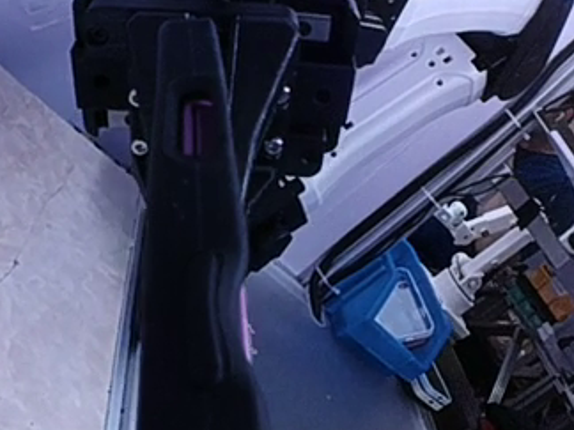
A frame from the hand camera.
Is distance camera to point 434,191 smaller than 400 mm? Reply YES or NO.
NO.
Is distance camera to point 486,307 smaller than 9000 mm? Reply YES or NO.
YES.
Is distance camera to point 424,156 smaller than 2000 mm? Reply YES or NO.
YES.
